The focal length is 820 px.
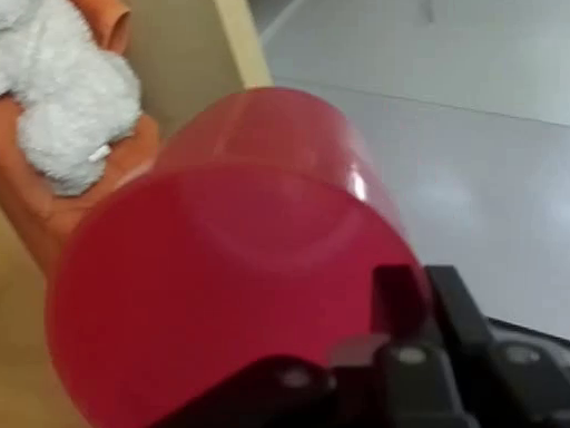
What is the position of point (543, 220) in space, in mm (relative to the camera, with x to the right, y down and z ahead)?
(297, 7, 949)

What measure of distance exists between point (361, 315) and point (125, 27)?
45.3cm

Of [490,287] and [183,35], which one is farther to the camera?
[490,287]

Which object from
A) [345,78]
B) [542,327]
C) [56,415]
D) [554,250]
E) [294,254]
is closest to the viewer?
[294,254]

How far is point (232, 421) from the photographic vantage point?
0.11 meters

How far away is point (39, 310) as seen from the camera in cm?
39.7

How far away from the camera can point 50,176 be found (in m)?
0.57

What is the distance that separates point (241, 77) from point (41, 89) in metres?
0.14

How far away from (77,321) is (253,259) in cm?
6.1

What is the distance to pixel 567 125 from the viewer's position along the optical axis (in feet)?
3.62

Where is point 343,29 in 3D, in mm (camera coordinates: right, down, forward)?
(105, -335, 1497)

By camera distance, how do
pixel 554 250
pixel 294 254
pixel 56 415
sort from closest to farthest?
pixel 294 254
pixel 56 415
pixel 554 250

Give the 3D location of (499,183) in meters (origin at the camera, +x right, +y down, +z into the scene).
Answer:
(0.260, -0.037, 1.002)

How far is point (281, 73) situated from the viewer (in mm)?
1442

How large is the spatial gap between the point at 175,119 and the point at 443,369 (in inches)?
22.32

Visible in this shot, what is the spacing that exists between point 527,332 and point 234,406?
787 millimetres

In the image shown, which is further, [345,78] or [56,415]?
[345,78]

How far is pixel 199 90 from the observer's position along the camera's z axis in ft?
2.06

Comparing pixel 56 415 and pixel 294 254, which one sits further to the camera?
pixel 56 415

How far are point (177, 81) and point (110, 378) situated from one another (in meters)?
0.48

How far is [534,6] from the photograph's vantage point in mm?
1296

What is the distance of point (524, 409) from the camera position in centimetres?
11.1

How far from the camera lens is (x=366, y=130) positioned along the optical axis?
1.12 metres
